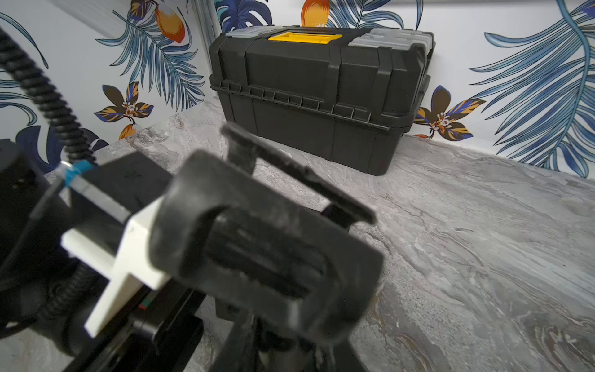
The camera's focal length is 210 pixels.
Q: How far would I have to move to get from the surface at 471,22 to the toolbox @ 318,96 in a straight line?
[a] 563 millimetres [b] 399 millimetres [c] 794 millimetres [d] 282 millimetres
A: [d] 282 millimetres
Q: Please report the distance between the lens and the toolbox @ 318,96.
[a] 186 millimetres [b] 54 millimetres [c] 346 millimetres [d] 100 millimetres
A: [c] 346 millimetres
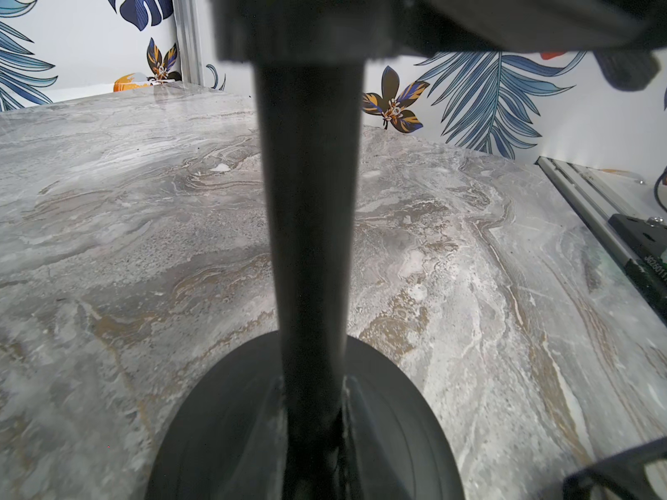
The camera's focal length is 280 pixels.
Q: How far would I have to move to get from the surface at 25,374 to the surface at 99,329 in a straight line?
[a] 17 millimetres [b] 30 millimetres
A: [b] 30 millimetres
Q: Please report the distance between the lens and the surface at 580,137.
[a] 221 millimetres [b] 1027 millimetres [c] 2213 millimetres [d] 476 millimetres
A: [d] 476 millimetres
